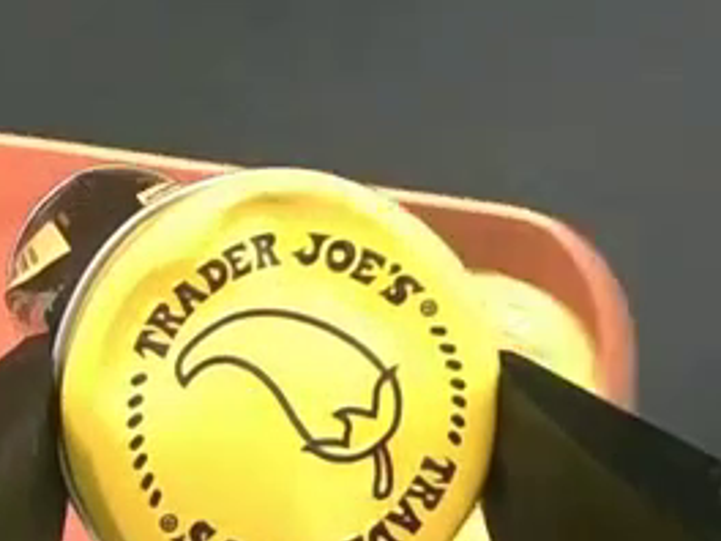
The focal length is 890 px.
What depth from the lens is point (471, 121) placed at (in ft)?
1.073

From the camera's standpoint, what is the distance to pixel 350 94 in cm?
31.7

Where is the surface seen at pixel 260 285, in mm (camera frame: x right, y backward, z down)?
(-11, -91, 2)

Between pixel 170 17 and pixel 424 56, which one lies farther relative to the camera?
pixel 424 56

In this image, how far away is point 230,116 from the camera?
0.306 m

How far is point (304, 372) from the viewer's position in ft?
0.303

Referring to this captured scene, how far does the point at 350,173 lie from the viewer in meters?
0.315

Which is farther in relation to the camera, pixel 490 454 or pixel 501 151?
pixel 501 151

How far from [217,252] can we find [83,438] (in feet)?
0.076

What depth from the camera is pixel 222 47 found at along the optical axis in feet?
1.004

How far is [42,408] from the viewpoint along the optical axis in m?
0.082

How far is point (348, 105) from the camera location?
0.316 metres

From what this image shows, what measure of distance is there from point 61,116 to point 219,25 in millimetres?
64

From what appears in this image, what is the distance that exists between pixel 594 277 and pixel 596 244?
0.086 meters

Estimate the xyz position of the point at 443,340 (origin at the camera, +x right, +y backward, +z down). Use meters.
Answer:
(0.008, -0.096, 0.007)

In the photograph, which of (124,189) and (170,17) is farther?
(170,17)

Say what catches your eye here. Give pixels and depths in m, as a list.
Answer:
- yellow-lidded jar [279,397]: 0.092 m

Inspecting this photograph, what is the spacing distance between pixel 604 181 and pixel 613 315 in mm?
97
